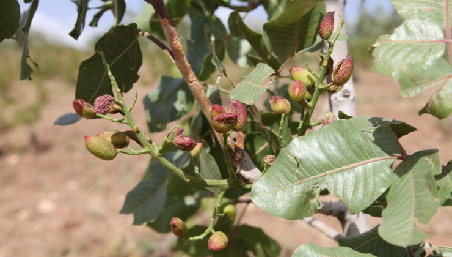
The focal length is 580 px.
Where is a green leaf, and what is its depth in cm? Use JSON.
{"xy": [323, 165], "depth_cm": 34.2}
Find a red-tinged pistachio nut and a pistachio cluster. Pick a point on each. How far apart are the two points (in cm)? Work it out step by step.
Red-tinged pistachio nut: pixel (100, 147), depth ~ 35.3 cm
Pistachio cluster: pixel (228, 117), depth ~ 34.9 cm
Difference across the image ~ 8.1 cm
Depth difference = 35.3 - 34.9 = 0.4 cm
Total distance = sqrt(difference across the image**2 + depth difference**2) = sqrt(8.1**2 + 0.4**2) = 8.1 cm
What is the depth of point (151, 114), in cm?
52.4
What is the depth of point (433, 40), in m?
0.31
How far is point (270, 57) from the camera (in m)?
0.47
